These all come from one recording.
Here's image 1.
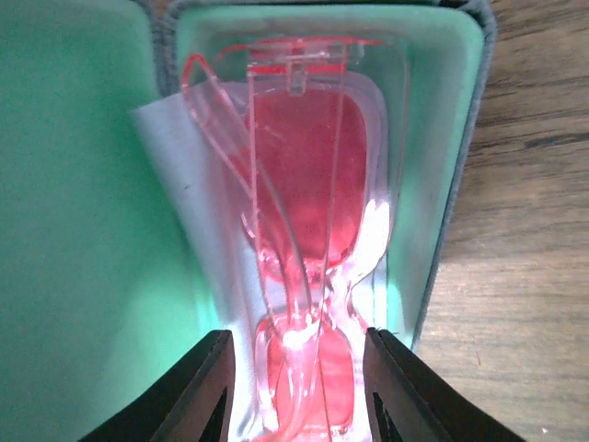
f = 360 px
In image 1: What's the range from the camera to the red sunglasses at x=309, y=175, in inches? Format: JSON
{"result_in": 3.8}
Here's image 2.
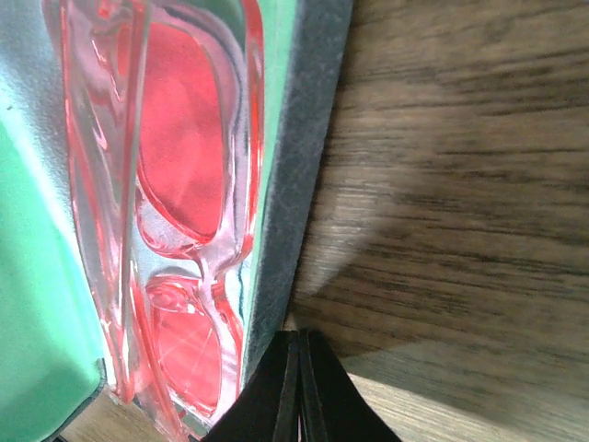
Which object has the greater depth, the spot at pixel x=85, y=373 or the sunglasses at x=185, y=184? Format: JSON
{"result": "spot at pixel x=85, y=373"}
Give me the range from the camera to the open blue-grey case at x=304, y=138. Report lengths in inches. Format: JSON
{"result_in": 2.6}
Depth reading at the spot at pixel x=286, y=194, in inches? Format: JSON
{"result_in": 2.8}
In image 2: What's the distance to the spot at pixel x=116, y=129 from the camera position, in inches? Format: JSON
{"result_in": 3.8}
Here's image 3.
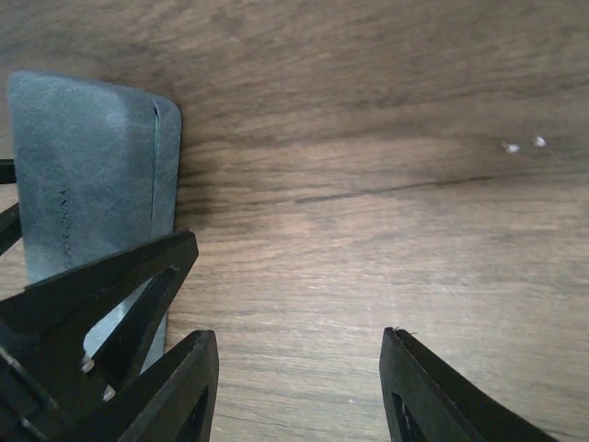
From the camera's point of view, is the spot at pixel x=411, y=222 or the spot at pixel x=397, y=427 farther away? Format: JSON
{"result": "spot at pixel x=411, y=222"}
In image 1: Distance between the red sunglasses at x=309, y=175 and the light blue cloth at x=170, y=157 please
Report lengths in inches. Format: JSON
{"result_in": 1.4}
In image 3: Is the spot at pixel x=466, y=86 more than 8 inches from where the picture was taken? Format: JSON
{"result": false}
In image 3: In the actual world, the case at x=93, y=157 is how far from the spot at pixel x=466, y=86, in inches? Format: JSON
{"result_in": 5.7}
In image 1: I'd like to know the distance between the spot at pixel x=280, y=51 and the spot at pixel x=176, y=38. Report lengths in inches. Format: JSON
{"result_in": 1.0}
